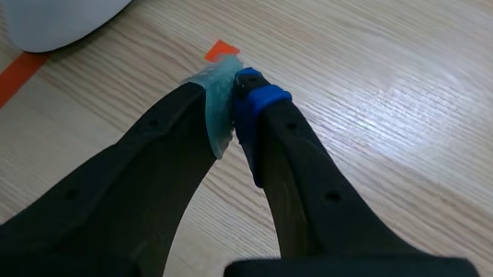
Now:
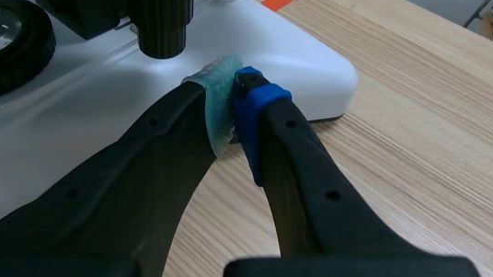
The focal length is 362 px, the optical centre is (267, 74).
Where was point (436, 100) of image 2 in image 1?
out of view
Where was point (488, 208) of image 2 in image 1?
out of view
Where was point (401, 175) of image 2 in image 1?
out of view
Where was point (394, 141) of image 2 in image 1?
out of view
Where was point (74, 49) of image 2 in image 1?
out of view
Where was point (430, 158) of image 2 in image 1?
out of view
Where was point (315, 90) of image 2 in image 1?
out of view
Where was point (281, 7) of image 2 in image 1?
out of view
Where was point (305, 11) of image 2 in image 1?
out of view
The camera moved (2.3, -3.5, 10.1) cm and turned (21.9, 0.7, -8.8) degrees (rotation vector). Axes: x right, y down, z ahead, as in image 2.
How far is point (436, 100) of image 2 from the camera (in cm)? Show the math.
In image 1: out of view, so can't triangulate
Estimated depth ≈ 29.5 cm
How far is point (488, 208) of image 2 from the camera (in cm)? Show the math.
In image 1: out of view, so can't triangulate
Estimated depth ≈ 22.9 cm
